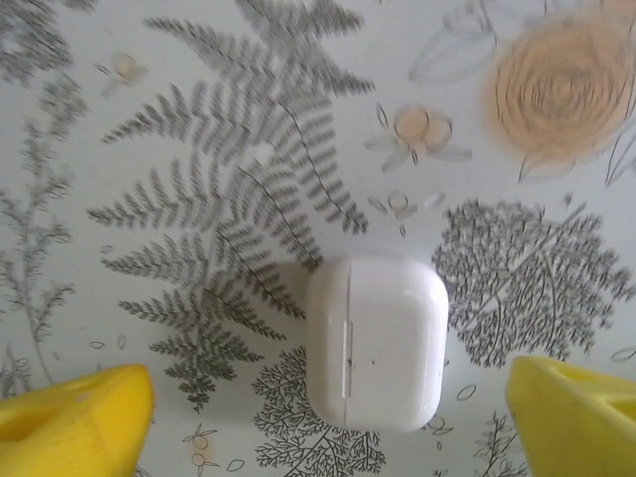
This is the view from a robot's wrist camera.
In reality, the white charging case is 4.3 cm wide.
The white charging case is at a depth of 11.6 cm.
